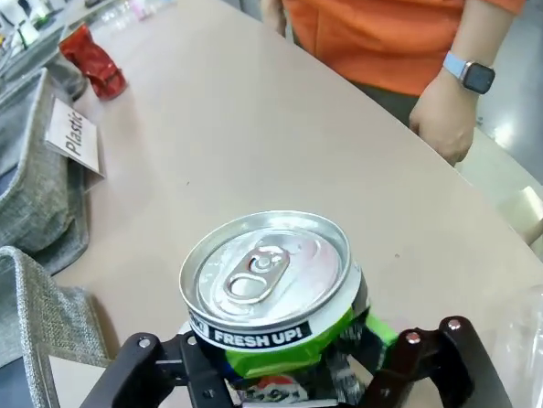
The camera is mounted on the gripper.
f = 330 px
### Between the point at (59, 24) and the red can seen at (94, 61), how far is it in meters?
about 1.805 m

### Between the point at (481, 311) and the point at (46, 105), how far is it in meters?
about 0.466 m

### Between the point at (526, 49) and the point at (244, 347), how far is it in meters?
about 2.626 m

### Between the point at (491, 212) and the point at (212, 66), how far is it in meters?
about 0.391 m

